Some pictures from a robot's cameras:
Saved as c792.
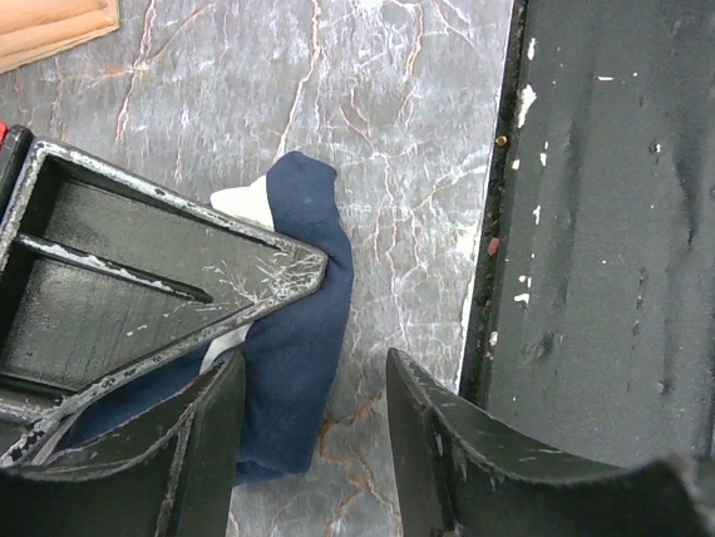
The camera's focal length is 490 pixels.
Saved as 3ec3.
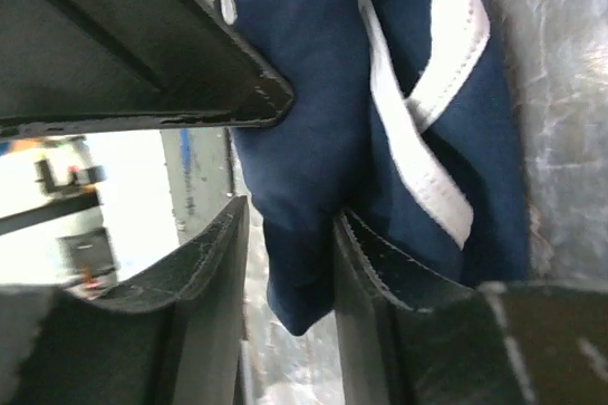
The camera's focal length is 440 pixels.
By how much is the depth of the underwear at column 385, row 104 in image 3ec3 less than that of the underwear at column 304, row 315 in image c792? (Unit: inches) 1.6
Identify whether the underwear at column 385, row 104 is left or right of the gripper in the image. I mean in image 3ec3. right
